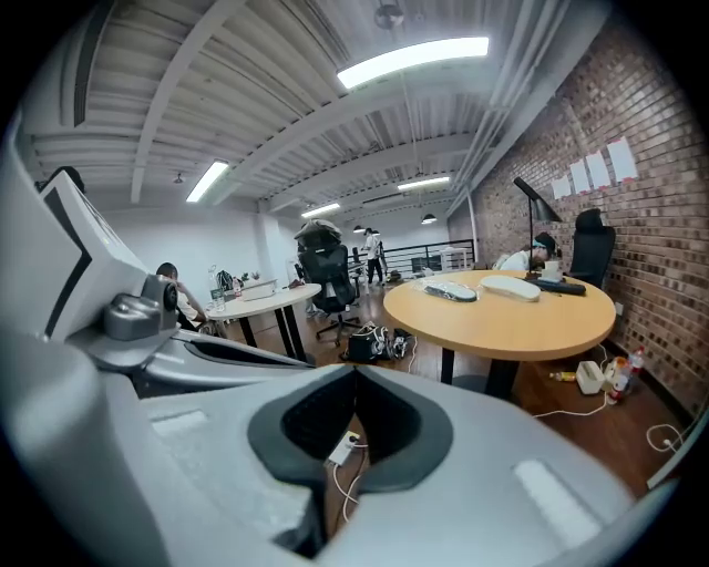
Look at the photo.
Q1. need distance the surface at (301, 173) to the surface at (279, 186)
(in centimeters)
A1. 77.1 centimeters

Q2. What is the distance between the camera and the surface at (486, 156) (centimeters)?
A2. 244.7 centimeters

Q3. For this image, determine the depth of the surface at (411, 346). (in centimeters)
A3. 161.1 centimeters

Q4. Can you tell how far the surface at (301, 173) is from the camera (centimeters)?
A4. 328.7 centimeters

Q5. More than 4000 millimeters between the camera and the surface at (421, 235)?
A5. yes

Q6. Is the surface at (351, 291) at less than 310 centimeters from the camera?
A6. yes

